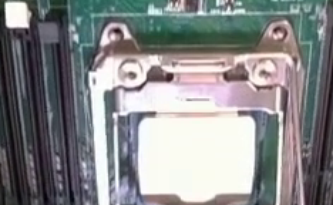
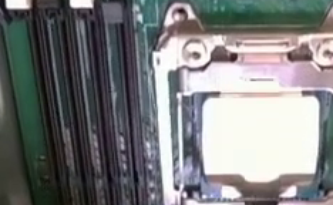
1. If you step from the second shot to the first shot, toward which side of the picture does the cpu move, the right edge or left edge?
left edge
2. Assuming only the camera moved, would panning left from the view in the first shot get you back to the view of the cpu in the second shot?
yes
